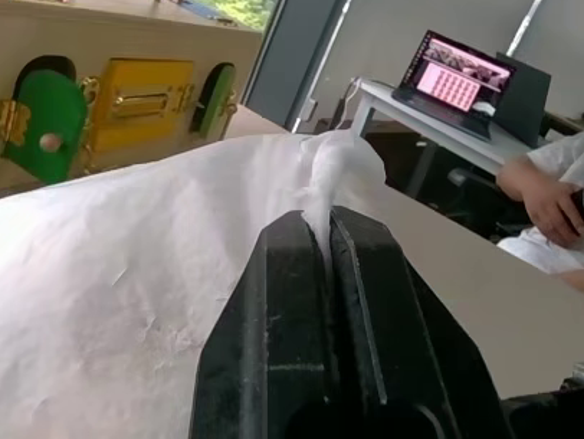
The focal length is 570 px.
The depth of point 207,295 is 4 inches.
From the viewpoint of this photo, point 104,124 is 16 inches away.
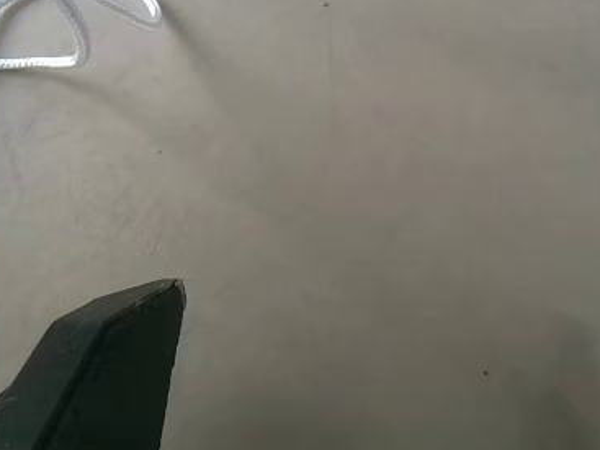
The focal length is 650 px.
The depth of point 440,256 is 5 inches.
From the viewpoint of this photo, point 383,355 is 4 inches away.
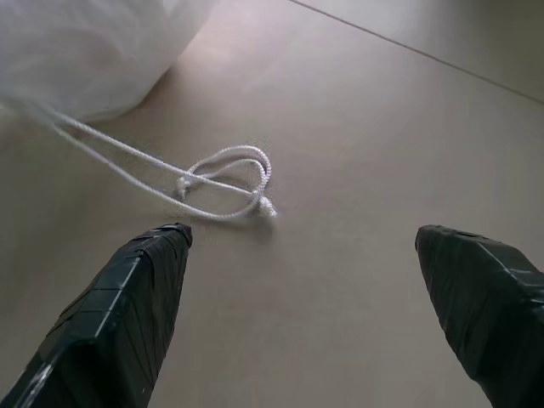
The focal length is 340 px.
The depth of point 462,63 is 10 inches.
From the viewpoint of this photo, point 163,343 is 3 inches away.
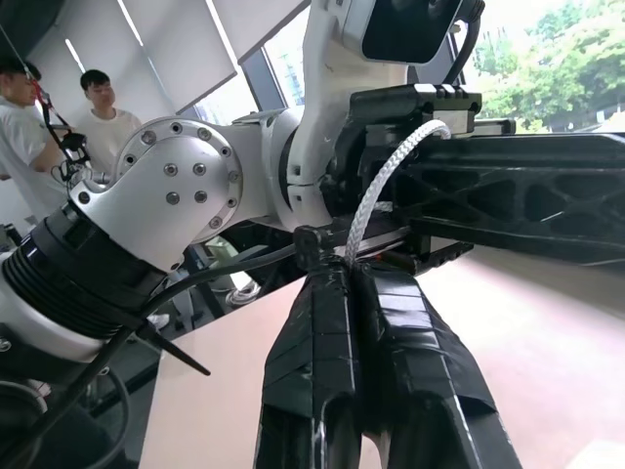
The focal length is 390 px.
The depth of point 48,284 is 7 inches.
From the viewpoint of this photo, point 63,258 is 7 inches away.
